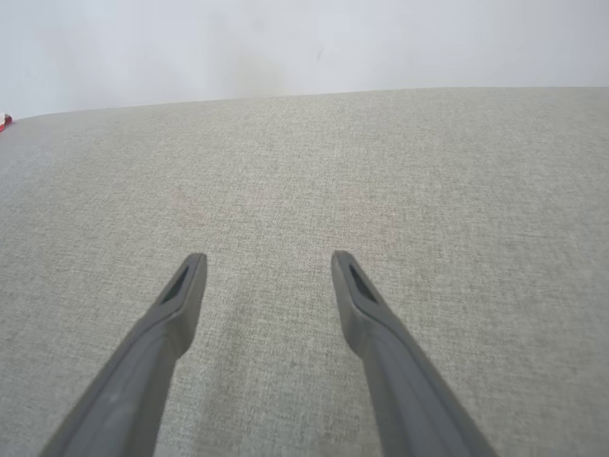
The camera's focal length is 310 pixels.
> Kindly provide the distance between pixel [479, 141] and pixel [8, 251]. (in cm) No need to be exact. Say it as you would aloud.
thirty-two centimetres
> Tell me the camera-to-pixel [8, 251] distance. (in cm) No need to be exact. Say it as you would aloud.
eighteen centimetres
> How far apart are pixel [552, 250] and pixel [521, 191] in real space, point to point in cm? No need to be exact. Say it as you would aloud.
four centimetres
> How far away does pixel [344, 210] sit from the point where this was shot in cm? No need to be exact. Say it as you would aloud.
eighteen centimetres
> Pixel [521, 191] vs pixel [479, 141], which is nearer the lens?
pixel [521, 191]
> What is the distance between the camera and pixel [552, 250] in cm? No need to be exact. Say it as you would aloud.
fifteen centimetres
